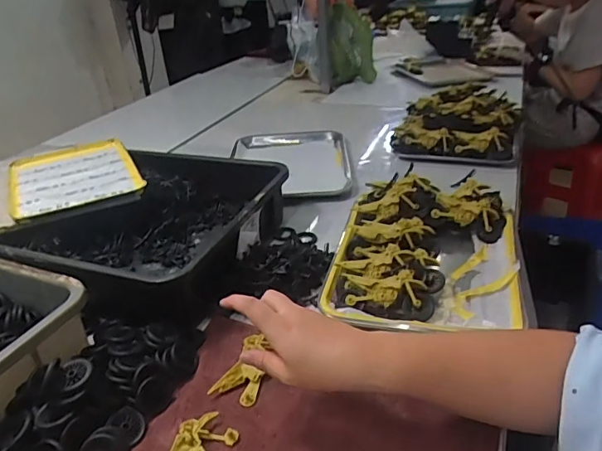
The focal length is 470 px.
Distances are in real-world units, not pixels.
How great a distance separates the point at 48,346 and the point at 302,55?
1541mm

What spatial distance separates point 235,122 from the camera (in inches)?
48.88

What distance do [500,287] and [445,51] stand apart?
1.377 m

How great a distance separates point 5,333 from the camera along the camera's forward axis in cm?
56.1

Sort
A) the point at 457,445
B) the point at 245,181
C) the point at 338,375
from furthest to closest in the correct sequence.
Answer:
the point at 245,181, the point at 457,445, the point at 338,375

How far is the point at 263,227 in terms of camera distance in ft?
2.563

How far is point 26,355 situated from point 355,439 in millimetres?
344

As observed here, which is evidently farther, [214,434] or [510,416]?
[214,434]

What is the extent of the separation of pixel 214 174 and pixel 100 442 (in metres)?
0.526

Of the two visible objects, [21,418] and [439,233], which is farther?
[439,233]

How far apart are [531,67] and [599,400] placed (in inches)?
67.27

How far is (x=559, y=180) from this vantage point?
8.004ft

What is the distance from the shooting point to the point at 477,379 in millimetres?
406

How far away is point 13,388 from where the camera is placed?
0.472 metres

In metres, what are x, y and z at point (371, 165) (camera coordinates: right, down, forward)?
(0.159, -0.135, 1.056)

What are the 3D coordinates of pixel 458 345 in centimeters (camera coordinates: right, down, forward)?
(13.3, 10.1, 39.8)

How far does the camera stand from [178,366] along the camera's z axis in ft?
1.733

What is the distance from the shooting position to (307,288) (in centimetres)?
64.7

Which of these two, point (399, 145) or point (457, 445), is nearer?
point (457, 445)

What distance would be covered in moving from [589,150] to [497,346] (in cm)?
174.6

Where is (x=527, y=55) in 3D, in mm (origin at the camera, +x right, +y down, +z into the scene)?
(852, -640, 1773)

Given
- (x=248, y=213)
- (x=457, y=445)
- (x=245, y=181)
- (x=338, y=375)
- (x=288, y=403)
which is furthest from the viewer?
(x=245, y=181)

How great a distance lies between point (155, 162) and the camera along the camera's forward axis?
0.895 meters
